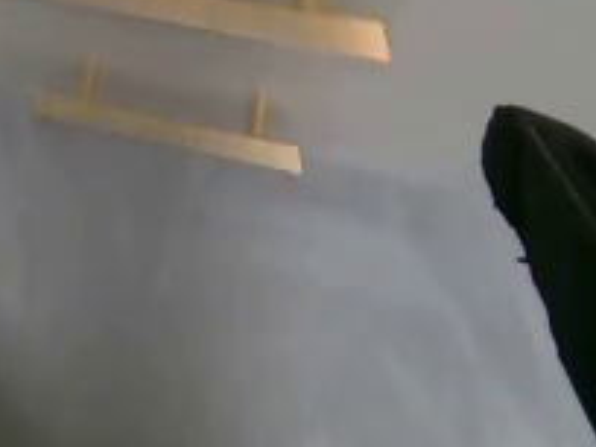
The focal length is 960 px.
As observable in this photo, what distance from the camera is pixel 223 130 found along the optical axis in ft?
1.69

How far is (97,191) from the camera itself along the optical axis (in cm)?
67.1

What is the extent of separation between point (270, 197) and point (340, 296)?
81 millimetres

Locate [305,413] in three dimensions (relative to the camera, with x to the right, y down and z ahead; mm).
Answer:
(1, 125, 664)

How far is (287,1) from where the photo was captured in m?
0.33

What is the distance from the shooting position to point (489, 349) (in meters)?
0.68

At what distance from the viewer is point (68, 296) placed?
660 millimetres

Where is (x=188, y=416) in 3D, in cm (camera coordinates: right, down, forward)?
(-7.5, 13.0, 65.9)

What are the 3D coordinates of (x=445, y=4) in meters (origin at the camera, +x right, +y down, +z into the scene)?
(0.046, -0.071, 0.324)

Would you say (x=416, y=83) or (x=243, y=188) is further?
(x=243, y=188)

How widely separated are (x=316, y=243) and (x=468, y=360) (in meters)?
0.12

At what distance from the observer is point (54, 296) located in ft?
2.16

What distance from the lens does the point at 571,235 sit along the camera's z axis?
0.12m

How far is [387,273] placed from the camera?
0.68 metres

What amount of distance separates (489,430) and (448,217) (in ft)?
0.46

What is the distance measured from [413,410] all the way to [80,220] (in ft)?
0.83

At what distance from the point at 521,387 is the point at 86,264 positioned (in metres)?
0.29

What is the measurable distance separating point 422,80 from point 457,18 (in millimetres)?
69

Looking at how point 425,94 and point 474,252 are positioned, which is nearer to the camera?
point 425,94

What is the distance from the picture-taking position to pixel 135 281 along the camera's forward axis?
0.67 metres
